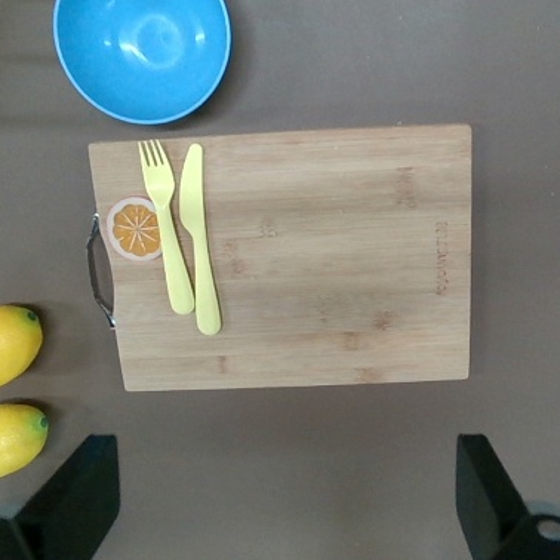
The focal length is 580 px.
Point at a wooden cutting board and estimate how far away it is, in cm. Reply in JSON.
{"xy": [291, 254], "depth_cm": 51.4}
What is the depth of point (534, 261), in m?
0.53
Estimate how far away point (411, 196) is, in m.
0.50
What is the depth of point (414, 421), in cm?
56.5
